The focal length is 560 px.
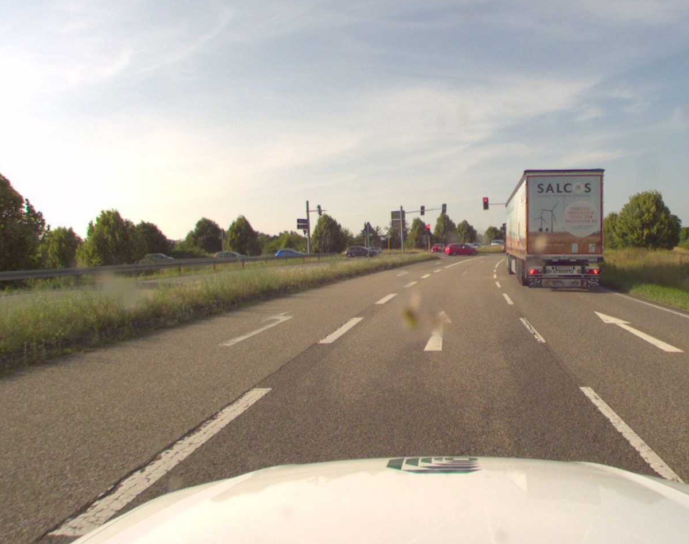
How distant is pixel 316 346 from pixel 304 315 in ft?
12.8

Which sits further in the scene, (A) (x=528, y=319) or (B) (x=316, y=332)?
(A) (x=528, y=319)

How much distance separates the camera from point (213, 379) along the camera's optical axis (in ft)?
22.6

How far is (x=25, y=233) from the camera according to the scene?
25898 millimetres

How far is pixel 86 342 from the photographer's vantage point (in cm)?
947

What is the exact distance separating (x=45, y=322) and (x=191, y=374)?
12.3ft

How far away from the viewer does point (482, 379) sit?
20.5ft

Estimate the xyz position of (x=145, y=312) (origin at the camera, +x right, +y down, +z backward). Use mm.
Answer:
(-3771, 774, -11572)

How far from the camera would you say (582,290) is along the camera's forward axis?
1813cm

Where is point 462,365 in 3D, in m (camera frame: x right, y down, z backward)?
(1.56, 1.19, -7.10)

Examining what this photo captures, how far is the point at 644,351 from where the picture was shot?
24.8ft

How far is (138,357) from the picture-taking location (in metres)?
8.49

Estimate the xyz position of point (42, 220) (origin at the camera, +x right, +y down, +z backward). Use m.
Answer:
(-13.51, -2.37, -27.69)

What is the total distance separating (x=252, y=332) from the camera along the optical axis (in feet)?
34.6

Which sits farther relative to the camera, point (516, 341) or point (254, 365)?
point (516, 341)

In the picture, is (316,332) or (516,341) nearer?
(516,341)

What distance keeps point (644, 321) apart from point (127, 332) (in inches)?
382

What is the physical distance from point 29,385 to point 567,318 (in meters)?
9.23

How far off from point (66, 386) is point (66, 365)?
1.35 metres

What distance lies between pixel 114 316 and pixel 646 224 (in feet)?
190

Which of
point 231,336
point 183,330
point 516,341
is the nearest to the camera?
point 516,341

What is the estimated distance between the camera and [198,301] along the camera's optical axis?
13.7 m

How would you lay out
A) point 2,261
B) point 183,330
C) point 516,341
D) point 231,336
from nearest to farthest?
point 516,341 → point 231,336 → point 183,330 → point 2,261
